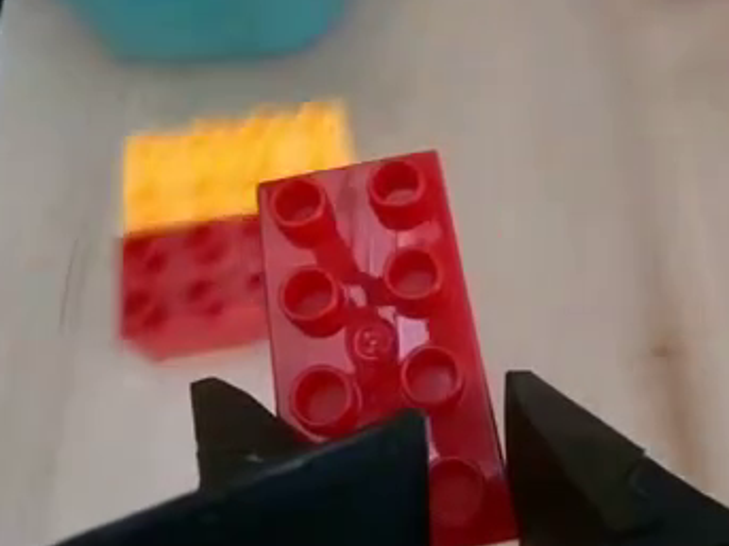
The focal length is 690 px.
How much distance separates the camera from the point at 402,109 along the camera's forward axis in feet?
0.751

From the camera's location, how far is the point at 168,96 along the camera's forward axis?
244 millimetres

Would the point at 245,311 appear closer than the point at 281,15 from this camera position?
Yes

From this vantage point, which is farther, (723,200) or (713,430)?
(723,200)

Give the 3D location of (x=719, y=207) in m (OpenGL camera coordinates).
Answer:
(0.108, 0.020, -0.199)

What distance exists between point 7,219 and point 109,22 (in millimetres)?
70

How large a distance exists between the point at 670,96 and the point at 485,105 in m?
0.061

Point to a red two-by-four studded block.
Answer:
[377,302]

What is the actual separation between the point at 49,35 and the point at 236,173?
0.381 feet

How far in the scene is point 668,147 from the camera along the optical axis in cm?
21.0

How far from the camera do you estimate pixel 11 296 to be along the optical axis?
0.219 m

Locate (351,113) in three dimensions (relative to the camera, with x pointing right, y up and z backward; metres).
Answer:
(-0.003, 0.053, -0.231)

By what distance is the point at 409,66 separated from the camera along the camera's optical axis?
236 mm

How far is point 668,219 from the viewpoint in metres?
0.199

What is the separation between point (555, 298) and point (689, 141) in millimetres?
70

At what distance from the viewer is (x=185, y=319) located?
186 millimetres

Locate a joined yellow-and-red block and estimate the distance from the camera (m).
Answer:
(222, 219), 0.194 m

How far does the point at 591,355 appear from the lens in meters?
0.186

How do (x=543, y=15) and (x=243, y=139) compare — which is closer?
(x=243, y=139)
